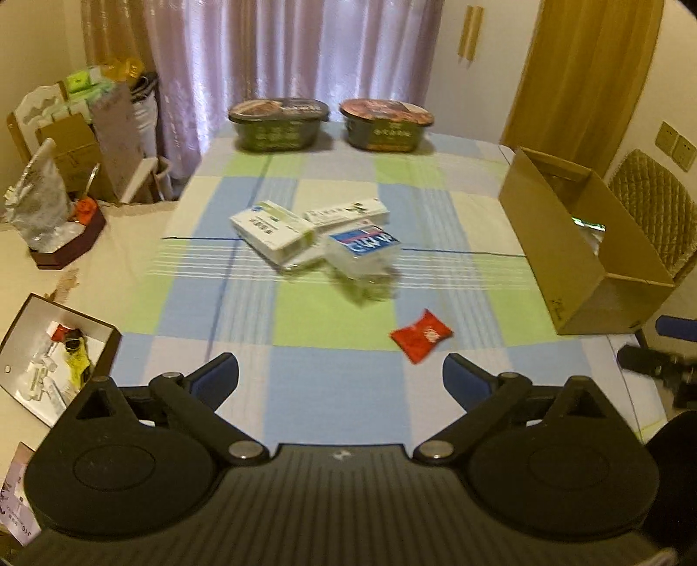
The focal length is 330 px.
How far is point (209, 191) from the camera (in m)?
0.53
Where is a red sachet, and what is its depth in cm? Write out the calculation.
Pixel: (421, 334)
Endpoints: (412, 323), (433, 349)
Size in the image = √((433 − 412)² + (349 − 323)²) = 33 px
Real size ≈ 3.9 cm
Distance = focal length × real size / size in the image = 330 × 3.9 / 33 = 39.0 cm
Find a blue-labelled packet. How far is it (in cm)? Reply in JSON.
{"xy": [363, 249], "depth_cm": 36.5}
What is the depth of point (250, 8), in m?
1.03
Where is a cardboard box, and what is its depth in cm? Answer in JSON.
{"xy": [566, 248], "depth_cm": 37.9}
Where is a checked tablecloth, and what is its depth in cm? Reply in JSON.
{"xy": [331, 379], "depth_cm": 33.3}
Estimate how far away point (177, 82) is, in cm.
126.9
